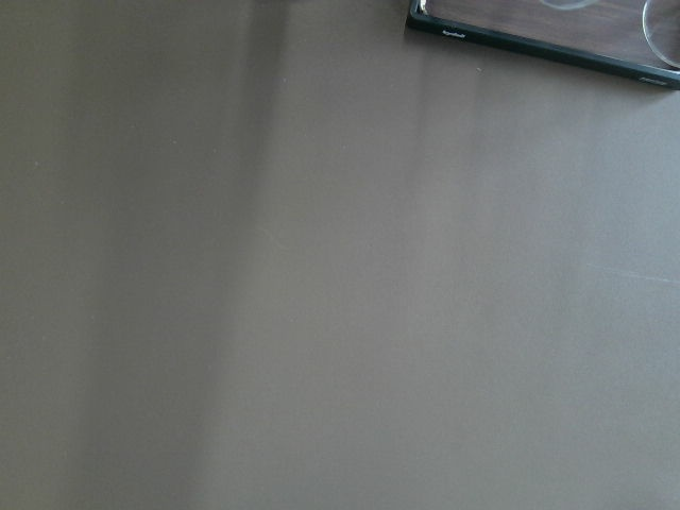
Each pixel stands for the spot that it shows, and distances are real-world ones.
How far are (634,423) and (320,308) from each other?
0.821ft

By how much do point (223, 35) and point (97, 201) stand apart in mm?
144

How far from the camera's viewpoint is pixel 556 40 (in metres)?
0.344

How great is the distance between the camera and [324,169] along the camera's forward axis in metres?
0.345

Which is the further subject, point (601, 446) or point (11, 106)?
point (601, 446)

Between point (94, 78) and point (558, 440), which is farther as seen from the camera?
point (558, 440)

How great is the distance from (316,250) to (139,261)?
0.123 m

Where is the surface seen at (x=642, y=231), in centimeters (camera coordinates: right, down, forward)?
(22.0, -1.6, 35.8)

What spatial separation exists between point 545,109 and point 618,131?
0.185 feet

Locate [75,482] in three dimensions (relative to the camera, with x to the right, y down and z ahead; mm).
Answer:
(-189, 163, 348)

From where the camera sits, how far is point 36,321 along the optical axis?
34.2 cm

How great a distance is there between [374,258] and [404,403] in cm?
10.7

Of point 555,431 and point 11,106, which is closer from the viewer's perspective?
point 11,106

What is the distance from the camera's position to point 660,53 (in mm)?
349

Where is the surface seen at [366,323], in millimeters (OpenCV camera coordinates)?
(18, 50, 352)

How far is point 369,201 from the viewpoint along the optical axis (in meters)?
0.348

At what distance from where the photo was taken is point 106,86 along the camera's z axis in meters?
0.336

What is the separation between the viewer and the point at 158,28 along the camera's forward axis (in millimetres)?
335

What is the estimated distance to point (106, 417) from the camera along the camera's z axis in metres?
0.347

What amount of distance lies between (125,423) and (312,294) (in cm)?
16.1

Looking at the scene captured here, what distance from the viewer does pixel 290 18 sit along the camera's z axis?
33.9 cm
